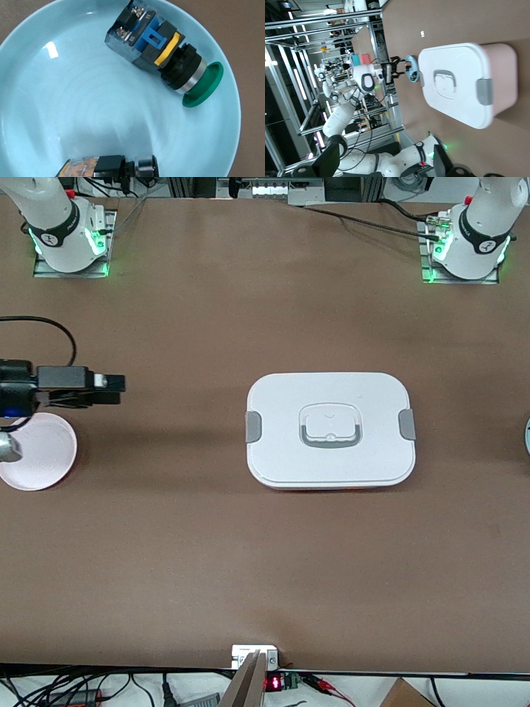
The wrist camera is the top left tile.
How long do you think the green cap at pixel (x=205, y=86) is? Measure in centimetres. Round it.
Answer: 4 cm
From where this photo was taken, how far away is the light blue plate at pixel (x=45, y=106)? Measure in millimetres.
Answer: 181 mm
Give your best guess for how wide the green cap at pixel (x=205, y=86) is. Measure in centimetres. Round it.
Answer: 1 cm
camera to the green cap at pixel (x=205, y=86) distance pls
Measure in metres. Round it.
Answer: 0.16 m
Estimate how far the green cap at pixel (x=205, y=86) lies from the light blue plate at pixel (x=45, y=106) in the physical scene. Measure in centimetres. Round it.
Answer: 12 cm
